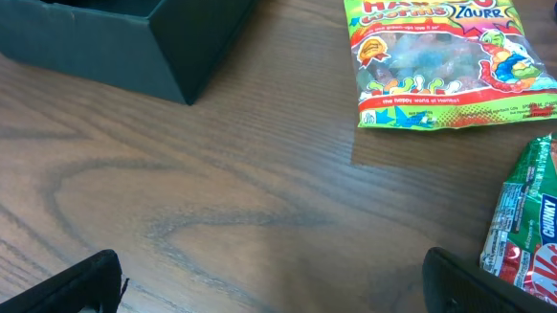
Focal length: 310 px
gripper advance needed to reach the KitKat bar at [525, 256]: 5.0 centimetres
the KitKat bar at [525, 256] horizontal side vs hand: Right
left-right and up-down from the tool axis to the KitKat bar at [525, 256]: 13.0 centimetres to the right / 3.7 centimetres down
